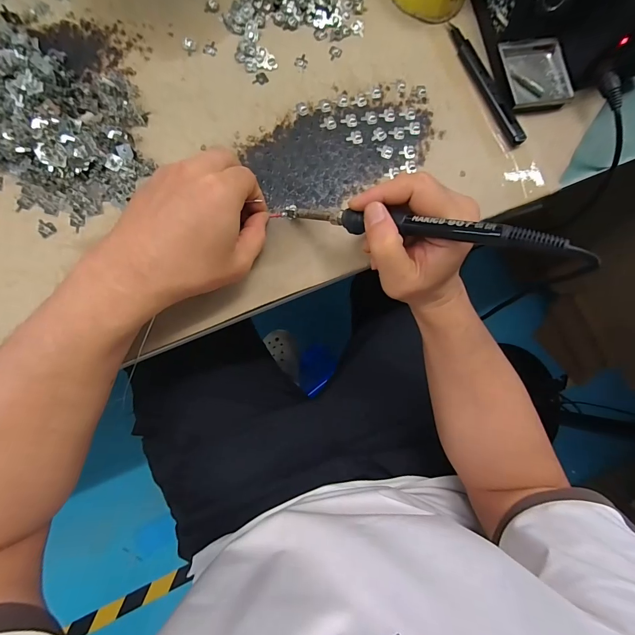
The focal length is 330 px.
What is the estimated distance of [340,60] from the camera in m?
0.327

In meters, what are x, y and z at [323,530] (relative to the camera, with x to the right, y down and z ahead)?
(0.006, 0.198, 0.304)

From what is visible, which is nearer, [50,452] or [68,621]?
[50,452]

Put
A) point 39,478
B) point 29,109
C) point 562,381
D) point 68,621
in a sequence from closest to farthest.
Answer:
point 39,478 → point 29,109 → point 68,621 → point 562,381

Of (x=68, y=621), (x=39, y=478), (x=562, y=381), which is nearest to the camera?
(x=39, y=478)

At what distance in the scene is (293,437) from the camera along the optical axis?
43.8 cm

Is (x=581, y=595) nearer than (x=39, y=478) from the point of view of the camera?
Yes

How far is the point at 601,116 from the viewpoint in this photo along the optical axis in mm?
352

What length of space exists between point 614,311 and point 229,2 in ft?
3.881

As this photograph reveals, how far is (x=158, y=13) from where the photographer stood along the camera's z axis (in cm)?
31.1

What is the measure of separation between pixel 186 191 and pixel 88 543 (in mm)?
1074

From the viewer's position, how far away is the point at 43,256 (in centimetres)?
27.7

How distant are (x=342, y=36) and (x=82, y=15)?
0.798ft

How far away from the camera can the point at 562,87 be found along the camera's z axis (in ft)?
1.122

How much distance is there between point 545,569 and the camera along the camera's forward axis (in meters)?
0.227

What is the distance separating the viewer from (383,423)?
431mm

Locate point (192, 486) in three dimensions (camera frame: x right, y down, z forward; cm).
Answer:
(-14.8, 20.1, 39.0)

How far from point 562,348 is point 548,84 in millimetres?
1058

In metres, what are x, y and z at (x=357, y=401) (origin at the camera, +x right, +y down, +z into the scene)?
(0.055, 0.114, 0.447)

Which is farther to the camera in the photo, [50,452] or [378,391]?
[378,391]

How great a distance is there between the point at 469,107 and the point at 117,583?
1.290 meters

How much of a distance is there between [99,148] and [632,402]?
4.555 ft

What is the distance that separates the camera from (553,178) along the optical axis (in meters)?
0.335
